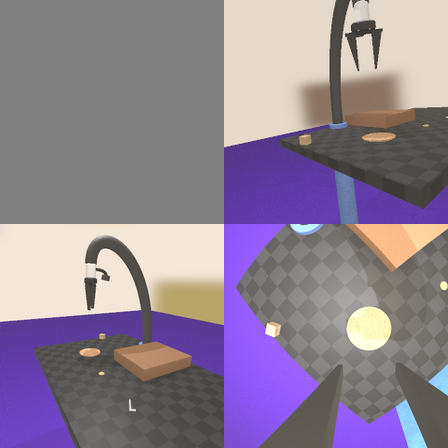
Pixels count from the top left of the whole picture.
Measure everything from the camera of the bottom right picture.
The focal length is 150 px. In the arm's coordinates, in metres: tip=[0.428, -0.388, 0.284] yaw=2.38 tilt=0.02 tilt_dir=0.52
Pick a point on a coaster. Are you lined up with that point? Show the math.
Coaster: pixel (369, 328)
Going straight down, the gripper lands at: (363, 327)
Gap right in the picture ≈ 0.014 m
Gap up in the picture ≈ -0.003 m
Picture right, in the arm's axes = (cos(yaw), sin(yaw)) = (cos(2.38), sin(2.38)) = (-0.724, 0.690)
Picture up, in the arm's axes = (-sin(yaw), cos(yaw)) = (-0.690, -0.724)
Move = gap right * picture right + gap up * picture up = 0.014 * (-0.724, 0.690) + (-0.003) * (-0.690, -0.724) = (-0.008, 0.012) m
Target = tip + move = (0.428, -0.388) + (-0.008, 0.012) = (0.420, -0.376) m
Distance to move = sqrt((-0.008)^2 + 0.012^2) = 0.014 m
Lined up (within 0.02 m)? 0.014 < 0.02, so yes
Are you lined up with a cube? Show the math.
Cube: pixel (273, 329)
Going straight down, the gripper lands at: (363, 327)
Gap right in the picture ≈ -0.217 m
Gap up in the picture ≈ 0.004 m
Picture right, in the arm's axes = (cos(yaw), sin(yaw)) = (cos(2.38), sin(2.38)) = (-0.724, 0.690)
Picture up, in the arm's axes = (-sin(yaw), cos(yaw)) = (-0.690, -0.724)
Move = gap right * picture right + gap up * picture up = -0.217 * (-0.724, 0.690) + 0.004 * (-0.690, -0.724) = (0.154, -0.153) m
Target = tip + move = (0.428, -0.388) + (0.154, -0.153) = (0.582, -0.541) m
Distance to move = sqrt(0.154^2 + (-0.153)^2) = 0.217 m
Lined up (within 0.02 m)? 0.217 >= 0.02, so no
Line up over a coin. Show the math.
Coin: pixel (443, 285)
Going straight down, the gripper lands at: (363, 327)
Gap right in the picture ≈ 0.208 m
Gap up in the picture ≈ 0.104 m
Picture right, in the arm's axes = (cos(yaw), sin(yaw)) = (cos(2.38), sin(2.38)) = (-0.724, 0.690)
Picture up, in the arm's axes = (-sin(yaw), cos(yaw)) = (-0.690, -0.724)
Move = gap right * picture right + gap up * picture up = 0.208 * (-0.724, 0.690) + 0.104 * (-0.690, -0.724) = (-0.222, 0.068) m
Target = tip + move = (0.428, -0.388) + (-0.222, 0.068) = (0.206, -0.320) m
Distance to move = sqrt((-0.222)^2 + 0.068^2) = 0.232 m
Lined up before the move (within 0.02 m)? 0.232 >= 0.02, so no
